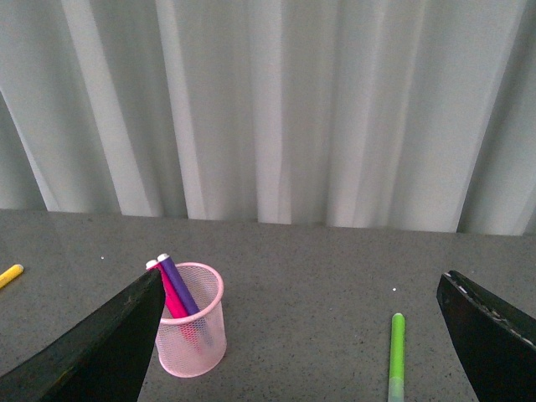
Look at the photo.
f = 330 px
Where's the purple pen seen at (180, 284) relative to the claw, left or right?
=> Left for the purple pen seen at (180, 284).
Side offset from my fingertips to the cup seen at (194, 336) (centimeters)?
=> Something like 8.3 centimeters to the left.
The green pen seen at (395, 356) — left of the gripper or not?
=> No.
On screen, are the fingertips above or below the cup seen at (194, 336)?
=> The fingertips appear above the cup seen at (194, 336) in the photo.
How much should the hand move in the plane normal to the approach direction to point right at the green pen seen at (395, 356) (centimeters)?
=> Shift 13.7 centimeters to the right and 27.0 centimeters down.
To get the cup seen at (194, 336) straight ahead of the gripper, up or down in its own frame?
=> To aim directly at the cup seen at (194, 336), the end effector must shift, in its own frame, down.
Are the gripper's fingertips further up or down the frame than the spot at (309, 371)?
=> The gripper's fingertips are further up in the frame.
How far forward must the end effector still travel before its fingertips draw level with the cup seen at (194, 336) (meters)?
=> Still 0.150 meters.
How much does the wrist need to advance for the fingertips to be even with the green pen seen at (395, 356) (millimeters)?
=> It's 166 millimeters.
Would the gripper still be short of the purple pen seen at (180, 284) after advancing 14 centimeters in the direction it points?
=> Yes.
